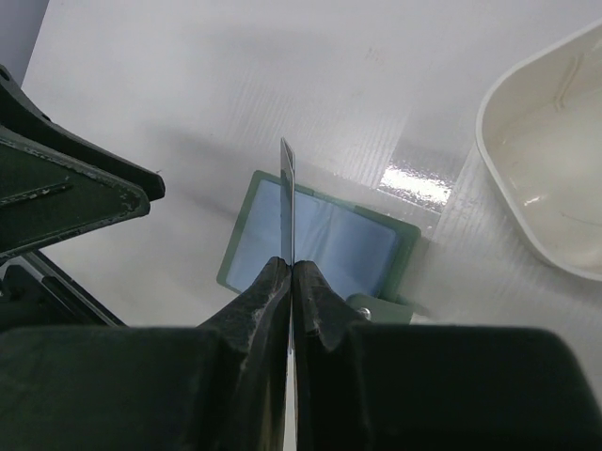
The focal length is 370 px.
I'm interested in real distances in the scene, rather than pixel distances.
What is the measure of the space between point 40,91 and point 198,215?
1.103 feet

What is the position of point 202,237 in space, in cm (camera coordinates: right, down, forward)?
(-8.7, 1.3, 33.4)

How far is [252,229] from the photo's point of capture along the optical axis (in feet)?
1.019

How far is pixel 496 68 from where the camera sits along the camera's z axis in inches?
9.39

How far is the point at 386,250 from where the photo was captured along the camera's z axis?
10.09 inches

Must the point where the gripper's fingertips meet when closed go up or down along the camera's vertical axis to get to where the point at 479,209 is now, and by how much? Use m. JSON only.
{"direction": "up", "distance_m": 0.027}

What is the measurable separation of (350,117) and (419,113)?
0.168 ft

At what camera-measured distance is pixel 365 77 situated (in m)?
0.279

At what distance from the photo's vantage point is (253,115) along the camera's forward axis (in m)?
0.323

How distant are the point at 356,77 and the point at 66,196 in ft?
0.700

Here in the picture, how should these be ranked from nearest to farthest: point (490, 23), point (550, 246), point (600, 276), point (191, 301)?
point (600, 276) < point (550, 246) < point (490, 23) < point (191, 301)

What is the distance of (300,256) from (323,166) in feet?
0.234

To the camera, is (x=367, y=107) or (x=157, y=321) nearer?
(x=367, y=107)

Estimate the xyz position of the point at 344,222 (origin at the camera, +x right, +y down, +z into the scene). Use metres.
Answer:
(0.034, 0.000, 0.272)

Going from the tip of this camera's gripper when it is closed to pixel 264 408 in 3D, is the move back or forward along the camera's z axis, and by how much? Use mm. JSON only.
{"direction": "back", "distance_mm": 92}

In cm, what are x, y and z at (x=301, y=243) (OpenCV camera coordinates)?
(0.2, 1.6, 28.7)

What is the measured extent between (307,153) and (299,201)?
0.039 m

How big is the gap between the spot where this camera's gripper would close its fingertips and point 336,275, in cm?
12.5

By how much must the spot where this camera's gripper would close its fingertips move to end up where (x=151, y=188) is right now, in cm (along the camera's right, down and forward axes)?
(-8.8, -4.0, 7.7)

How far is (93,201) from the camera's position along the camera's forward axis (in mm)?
179

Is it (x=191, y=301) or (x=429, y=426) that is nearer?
(x=429, y=426)

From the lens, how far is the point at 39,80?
491 mm

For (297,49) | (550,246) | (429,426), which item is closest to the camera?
(429,426)

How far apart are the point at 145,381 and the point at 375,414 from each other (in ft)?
0.062

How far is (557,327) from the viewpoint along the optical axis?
0.691 ft

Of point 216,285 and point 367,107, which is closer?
point 367,107

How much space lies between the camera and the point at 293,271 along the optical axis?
12.8 cm
